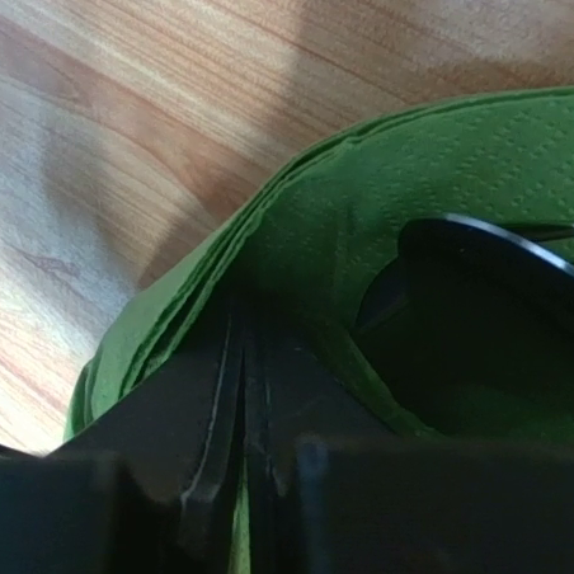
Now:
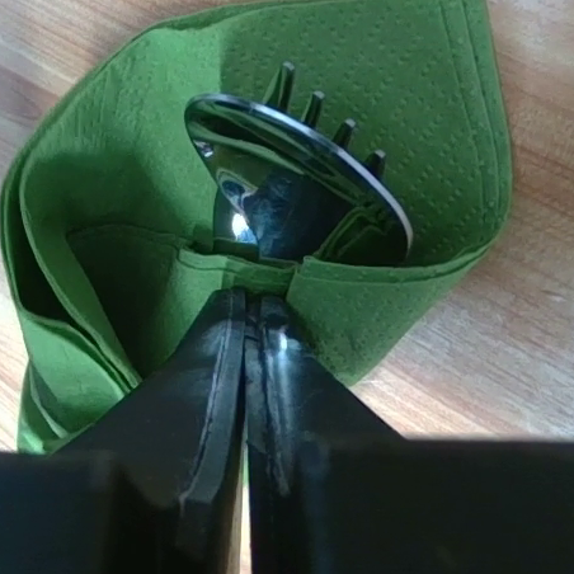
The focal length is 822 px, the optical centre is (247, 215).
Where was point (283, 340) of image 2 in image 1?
moved
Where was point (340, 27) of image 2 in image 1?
moved
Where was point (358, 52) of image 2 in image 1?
moved
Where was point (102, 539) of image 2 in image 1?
on the gripper
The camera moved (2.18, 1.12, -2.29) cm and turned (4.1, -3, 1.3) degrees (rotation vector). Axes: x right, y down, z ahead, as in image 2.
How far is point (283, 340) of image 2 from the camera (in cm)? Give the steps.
Same point in image 1: it moved, so can't triangulate
Estimated depth ~ 11.7 cm
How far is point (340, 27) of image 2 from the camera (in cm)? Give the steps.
Same point in image 1: it moved, so can't triangulate
Estimated depth ~ 11.0 cm
